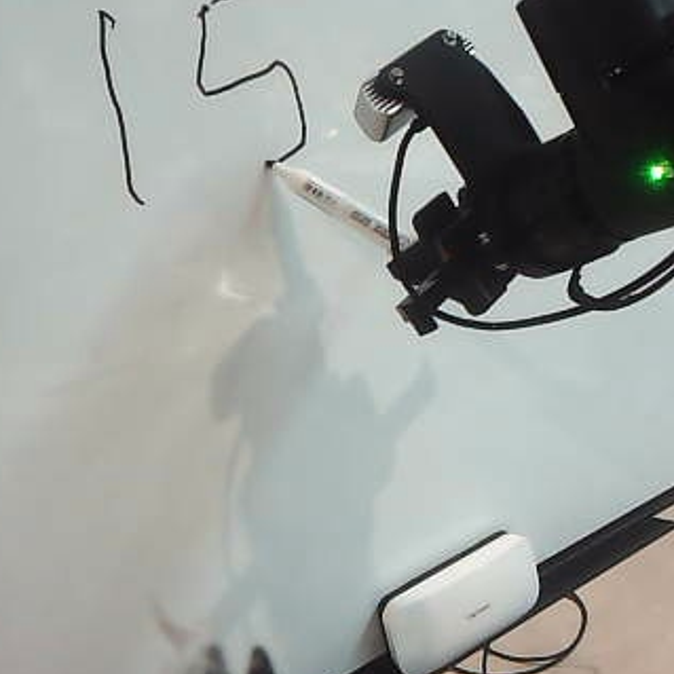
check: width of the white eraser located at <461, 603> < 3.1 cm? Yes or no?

No.

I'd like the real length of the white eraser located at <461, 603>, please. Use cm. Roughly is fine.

13

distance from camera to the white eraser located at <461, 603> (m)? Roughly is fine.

0.69

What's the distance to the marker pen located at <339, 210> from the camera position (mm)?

601

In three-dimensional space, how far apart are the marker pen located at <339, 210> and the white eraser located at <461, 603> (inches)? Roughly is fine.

12

